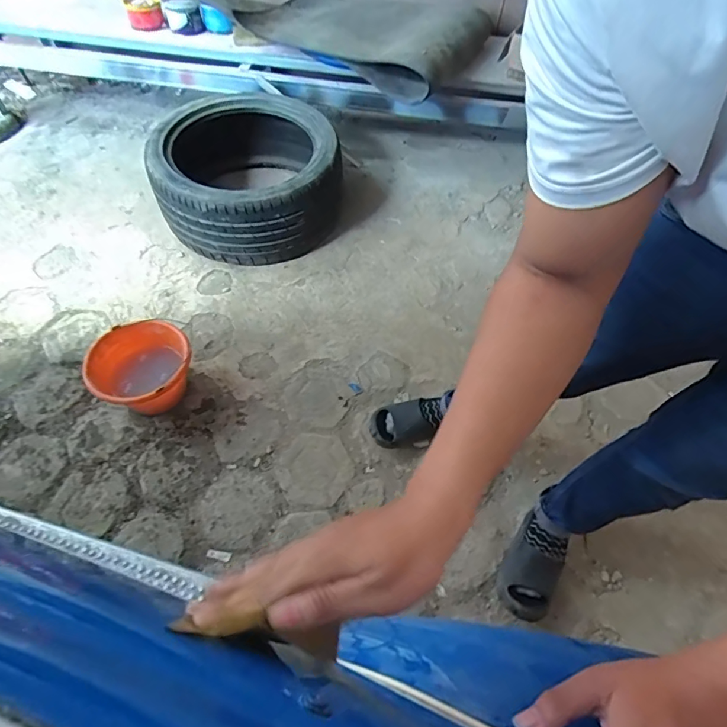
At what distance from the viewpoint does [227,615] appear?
0.287 meters

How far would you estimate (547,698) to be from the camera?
0.322 metres

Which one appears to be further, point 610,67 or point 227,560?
point 227,560

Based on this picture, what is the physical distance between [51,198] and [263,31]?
959 millimetres

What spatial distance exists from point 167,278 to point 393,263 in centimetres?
74.6

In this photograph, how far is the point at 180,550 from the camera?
1024mm

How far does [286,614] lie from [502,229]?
159.9cm

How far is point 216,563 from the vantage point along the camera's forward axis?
1022mm

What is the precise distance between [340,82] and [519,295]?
4.812ft

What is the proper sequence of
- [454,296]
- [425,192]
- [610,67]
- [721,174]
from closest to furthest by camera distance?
[610,67]
[721,174]
[454,296]
[425,192]

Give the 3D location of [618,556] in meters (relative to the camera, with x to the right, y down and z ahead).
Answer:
(0.610, 0.462, 1.085)

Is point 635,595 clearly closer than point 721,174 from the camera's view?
No

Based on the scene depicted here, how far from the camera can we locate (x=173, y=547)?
3.359 feet

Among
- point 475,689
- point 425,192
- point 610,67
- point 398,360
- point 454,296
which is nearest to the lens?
point 610,67

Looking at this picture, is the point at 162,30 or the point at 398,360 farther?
the point at 162,30

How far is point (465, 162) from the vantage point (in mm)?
1774

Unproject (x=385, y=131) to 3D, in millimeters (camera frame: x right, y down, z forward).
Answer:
(89, -931, 1825)

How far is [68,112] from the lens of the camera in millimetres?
1884

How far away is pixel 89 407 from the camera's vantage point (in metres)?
1.213

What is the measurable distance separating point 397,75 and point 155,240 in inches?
36.93

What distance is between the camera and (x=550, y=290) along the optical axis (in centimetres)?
37.9

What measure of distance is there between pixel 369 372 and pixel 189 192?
0.744 m

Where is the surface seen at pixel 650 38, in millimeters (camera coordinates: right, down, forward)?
(130, -148, 206)
